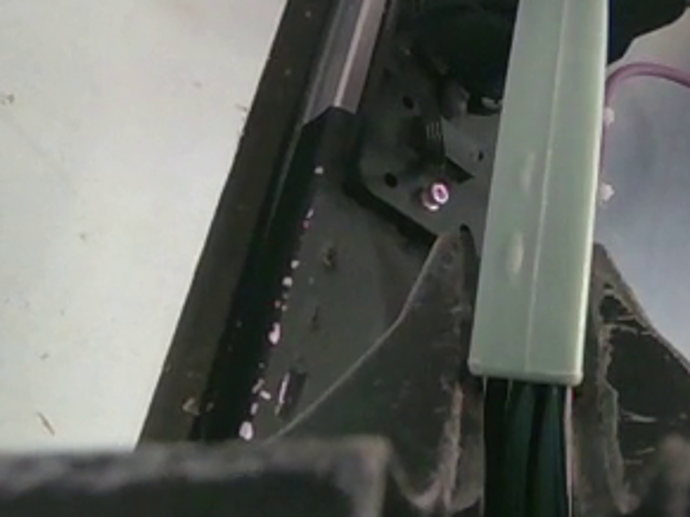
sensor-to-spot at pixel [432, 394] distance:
0.089 m.
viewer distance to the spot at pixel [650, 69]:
0.551 m.
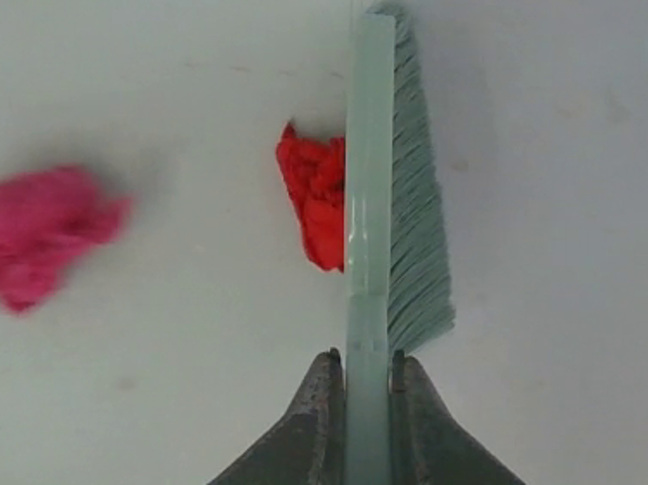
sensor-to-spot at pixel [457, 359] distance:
0.287 m.
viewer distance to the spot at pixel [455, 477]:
0.086 m.
